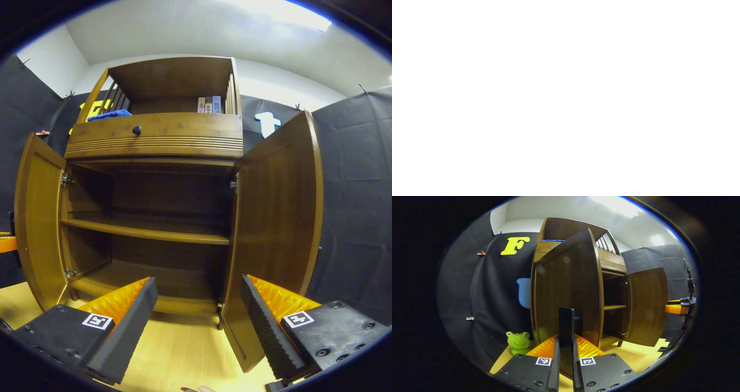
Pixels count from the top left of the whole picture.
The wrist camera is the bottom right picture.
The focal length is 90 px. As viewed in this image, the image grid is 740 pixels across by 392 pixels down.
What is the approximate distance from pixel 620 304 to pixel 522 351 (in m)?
0.73

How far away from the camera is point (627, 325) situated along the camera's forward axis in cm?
43.7

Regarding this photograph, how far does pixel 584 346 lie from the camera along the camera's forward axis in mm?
89

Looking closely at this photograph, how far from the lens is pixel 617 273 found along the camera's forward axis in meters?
0.45

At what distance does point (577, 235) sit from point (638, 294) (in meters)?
0.48

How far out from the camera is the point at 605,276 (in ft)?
1.63

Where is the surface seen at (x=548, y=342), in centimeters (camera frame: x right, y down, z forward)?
(-2.3, 7.5, 10.3)

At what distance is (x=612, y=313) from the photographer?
0.59 m

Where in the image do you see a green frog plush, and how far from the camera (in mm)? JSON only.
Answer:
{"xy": [518, 341], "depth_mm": 372}

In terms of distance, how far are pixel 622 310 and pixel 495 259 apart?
48.51 inches

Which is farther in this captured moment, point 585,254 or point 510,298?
point 510,298

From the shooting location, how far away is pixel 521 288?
706mm

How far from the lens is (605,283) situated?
26.67 inches

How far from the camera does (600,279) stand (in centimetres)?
11.6

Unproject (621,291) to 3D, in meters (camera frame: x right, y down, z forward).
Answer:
(0.389, -0.032, 0.509)

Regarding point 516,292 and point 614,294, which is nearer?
point 614,294

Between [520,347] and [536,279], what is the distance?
44.1 centimetres

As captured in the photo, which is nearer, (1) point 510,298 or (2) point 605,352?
(2) point 605,352
